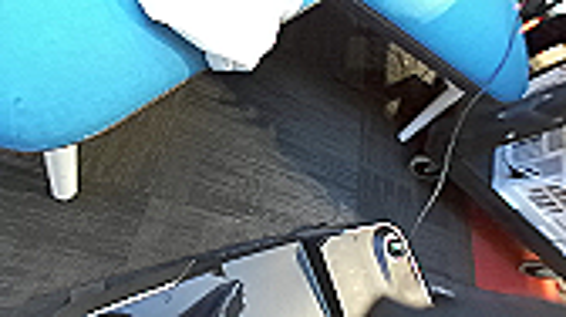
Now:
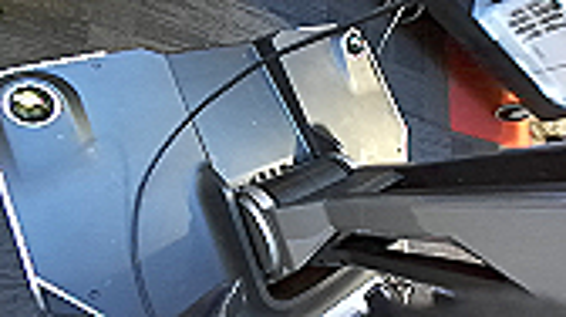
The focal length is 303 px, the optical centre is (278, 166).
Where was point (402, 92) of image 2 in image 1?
[426, 249]
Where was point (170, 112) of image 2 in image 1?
out of view
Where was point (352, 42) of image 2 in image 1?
[393, 246]
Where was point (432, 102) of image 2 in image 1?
[457, 258]
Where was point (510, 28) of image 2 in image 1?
[531, 201]
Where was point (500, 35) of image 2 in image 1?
[520, 205]
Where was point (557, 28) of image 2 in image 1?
out of view
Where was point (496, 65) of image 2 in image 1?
[519, 231]
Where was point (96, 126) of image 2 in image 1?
out of view
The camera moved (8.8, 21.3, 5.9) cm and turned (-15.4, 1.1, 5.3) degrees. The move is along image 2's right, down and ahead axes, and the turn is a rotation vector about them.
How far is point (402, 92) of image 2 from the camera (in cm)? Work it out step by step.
In image 1: (426, 249)
Lens distortion: small
Without the rotation = (426, 249) rotated by (15.4, -1.1, -5.3) degrees = (418, 152)
Parallax in y = 152 − 92 = 60 px
Pixels from centre = 152 − 166 = -14 px
Depth = (focal length × move down − pixels from centre × move ahead) ÷ parallax = (303 × 21.3 − (-14) × 5.9) ÷ 60 = (6453.9 − (-82.6)) ÷ 60 = 6536.5 ÷ 60 = 108.9 cm
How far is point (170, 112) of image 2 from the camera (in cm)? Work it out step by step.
In image 1: out of view, so can't triangulate
Estimated depth ≈ 42.7 cm
